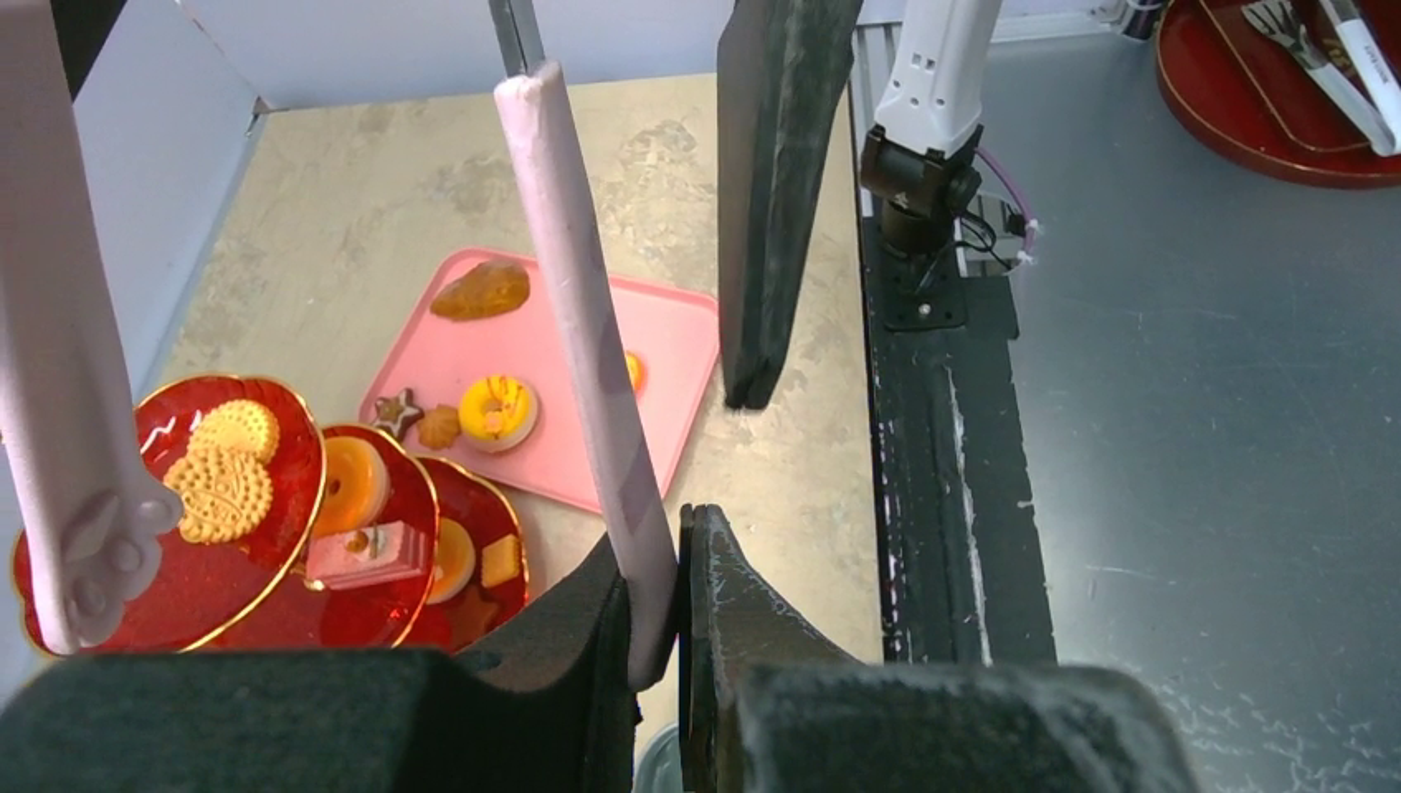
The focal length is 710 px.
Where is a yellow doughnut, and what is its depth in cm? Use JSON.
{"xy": [498, 412], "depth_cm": 61.0}
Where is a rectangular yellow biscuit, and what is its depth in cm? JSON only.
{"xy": [503, 552], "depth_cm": 55.5}
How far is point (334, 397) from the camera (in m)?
0.673
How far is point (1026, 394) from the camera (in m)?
0.579
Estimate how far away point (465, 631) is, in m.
0.546
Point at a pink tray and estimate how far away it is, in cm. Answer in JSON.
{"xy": [445, 354], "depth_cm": 67.5}
